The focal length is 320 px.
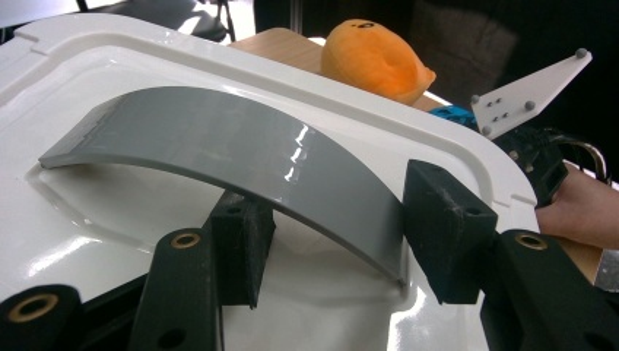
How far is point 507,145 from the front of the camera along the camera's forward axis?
0.810ft

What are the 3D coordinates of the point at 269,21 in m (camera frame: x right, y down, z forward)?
(-0.189, -0.726, 1.485)

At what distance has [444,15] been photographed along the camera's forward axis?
3.853ft

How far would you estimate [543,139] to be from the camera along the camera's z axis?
0.245 metres

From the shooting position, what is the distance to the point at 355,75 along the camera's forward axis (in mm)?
384

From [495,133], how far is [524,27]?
39.74 inches

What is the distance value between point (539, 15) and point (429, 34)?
1.293 feet

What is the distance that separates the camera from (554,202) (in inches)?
10.61

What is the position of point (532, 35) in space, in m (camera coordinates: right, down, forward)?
(0.689, -0.433, 0.974)

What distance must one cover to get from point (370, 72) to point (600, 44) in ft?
2.876

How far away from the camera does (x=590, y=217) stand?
0.871ft

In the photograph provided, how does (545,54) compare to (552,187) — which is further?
(545,54)

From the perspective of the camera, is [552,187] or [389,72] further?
[389,72]

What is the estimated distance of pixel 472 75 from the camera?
1.200 m

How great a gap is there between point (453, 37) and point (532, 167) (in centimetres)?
113.2

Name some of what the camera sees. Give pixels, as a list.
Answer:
- grey handle (241,146)
- glossy lid (110,59)

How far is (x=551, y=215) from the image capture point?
10.61 inches

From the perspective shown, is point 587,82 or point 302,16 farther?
point 302,16
